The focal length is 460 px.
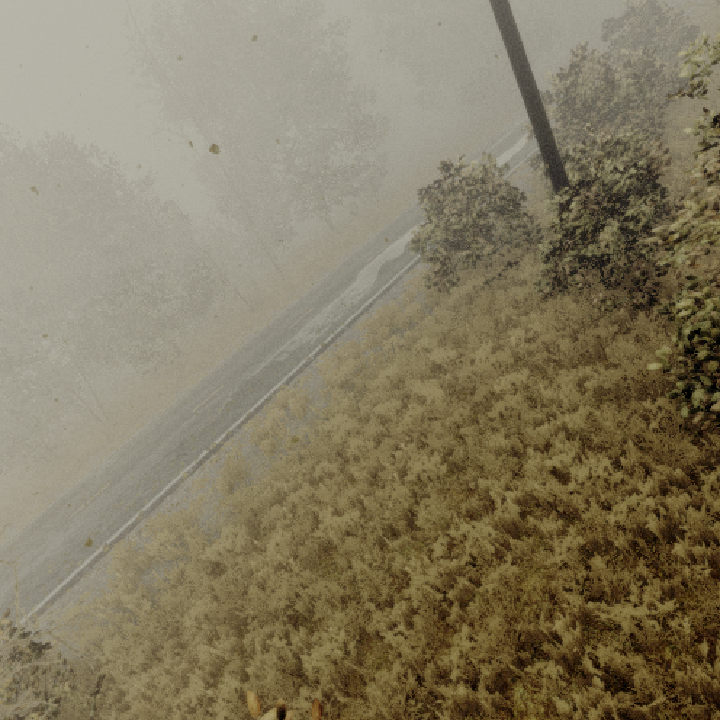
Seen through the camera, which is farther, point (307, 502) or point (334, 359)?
point (334, 359)

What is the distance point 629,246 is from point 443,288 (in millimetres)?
4990

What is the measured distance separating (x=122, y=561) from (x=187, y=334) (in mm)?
23364

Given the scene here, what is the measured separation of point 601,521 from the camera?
16.7ft

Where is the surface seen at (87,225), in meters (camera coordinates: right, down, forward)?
(-13.83, -6.77, 22.79)

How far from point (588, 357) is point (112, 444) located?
1817 cm

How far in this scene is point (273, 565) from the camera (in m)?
7.33

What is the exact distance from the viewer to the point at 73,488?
53.3ft

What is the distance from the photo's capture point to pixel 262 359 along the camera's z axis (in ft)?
55.4

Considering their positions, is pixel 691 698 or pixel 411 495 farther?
pixel 411 495

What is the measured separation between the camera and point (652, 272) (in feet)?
28.3

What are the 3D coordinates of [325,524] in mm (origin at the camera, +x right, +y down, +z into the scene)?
(-559, 2619, 7215)

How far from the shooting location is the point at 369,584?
6.06 meters

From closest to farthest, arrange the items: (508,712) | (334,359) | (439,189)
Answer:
1. (508,712)
2. (439,189)
3. (334,359)

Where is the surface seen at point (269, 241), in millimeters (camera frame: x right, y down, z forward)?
(-6396, -8140, 32196)

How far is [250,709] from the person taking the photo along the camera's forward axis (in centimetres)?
232

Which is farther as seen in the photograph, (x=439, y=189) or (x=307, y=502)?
(x=439, y=189)

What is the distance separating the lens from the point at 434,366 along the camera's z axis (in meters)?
10.5

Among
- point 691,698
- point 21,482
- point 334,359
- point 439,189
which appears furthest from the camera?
point 21,482

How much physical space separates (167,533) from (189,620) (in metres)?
2.60

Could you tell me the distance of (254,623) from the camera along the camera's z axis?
6.25 meters

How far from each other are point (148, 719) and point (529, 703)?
5.41m
